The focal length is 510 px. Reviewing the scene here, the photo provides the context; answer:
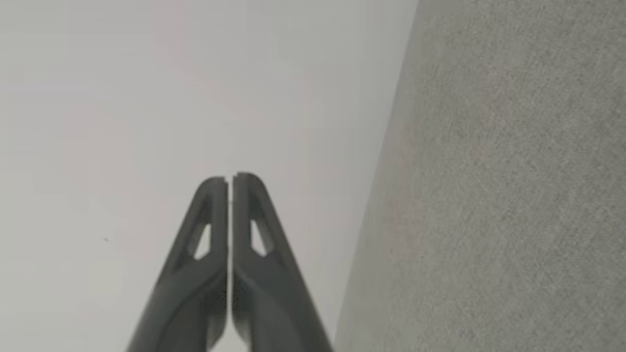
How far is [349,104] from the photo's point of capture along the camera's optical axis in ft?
1.974

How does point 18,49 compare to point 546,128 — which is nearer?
point 546,128

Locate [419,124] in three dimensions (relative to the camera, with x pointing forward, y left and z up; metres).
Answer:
(0.376, -0.073, 0.037)

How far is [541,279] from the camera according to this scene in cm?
24.4

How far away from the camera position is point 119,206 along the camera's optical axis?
61.8cm

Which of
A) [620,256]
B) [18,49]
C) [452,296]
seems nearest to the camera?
[620,256]

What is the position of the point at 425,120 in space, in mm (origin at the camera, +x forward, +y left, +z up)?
(364, -75, 39)

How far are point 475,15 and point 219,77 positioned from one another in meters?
0.322

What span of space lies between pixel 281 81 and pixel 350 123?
0.328ft

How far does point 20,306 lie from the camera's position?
26.05 inches

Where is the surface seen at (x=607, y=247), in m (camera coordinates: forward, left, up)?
(0.207, -0.103, -0.024)

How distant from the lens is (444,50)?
1.102ft

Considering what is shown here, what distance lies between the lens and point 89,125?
552 millimetres

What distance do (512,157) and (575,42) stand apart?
0.212 ft

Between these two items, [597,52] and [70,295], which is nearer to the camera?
[597,52]

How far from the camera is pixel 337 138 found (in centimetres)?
62.1

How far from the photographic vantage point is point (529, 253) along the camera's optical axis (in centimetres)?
25.1

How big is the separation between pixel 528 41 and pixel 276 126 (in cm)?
38.0

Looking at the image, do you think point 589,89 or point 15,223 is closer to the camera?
point 589,89

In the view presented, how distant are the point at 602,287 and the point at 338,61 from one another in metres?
0.404

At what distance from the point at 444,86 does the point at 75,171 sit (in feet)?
1.443

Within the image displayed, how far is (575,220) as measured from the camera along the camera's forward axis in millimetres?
221

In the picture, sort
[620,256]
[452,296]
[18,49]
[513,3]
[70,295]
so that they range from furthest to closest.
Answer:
[70,295]
[18,49]
[452,296]
[513,3]
[620,256]
